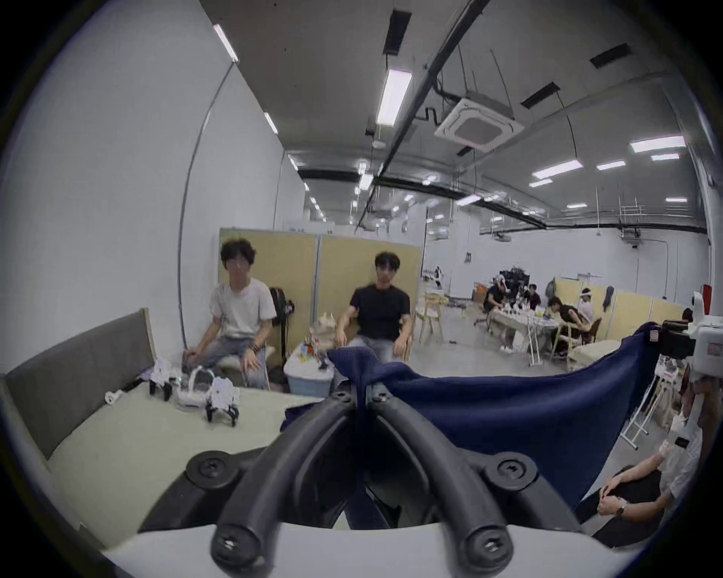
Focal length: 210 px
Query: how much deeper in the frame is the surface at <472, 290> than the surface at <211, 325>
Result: approx. 6.27 m
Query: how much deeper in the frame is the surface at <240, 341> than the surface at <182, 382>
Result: approx. 0.53 m
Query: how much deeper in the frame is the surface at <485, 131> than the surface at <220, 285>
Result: approx. 0.85 m
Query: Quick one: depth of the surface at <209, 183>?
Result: approx. 1.46 m
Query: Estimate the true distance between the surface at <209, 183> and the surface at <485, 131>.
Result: approx. 3.52 m
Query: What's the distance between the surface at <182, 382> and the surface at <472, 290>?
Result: approx. 8.59 m
